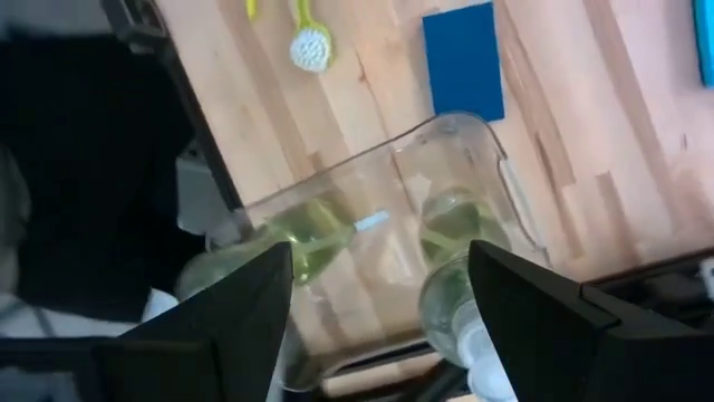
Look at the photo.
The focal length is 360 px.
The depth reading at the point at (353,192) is 39.2 centimetres.
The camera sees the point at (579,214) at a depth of 34.5 centimetres.
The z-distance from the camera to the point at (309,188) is 40.2 centimetres.
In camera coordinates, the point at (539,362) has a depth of 7.4 centimetres.
